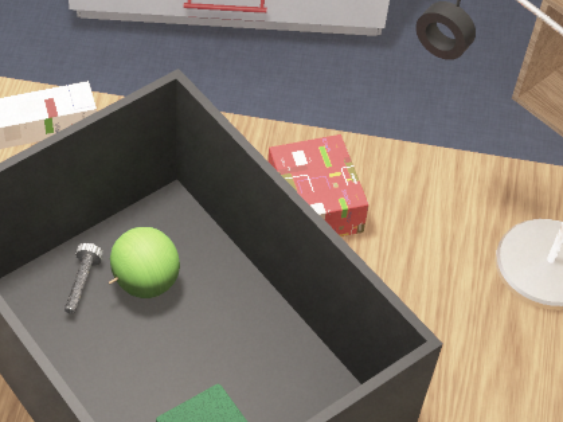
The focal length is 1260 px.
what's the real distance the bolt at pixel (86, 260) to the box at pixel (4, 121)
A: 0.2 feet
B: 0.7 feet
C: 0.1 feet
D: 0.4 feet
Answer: B
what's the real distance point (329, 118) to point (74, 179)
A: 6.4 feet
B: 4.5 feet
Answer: B
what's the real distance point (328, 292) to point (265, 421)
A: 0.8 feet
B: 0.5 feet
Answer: B
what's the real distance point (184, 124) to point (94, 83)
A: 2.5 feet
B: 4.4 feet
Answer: B
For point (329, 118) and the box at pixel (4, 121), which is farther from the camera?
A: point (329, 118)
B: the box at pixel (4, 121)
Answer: A
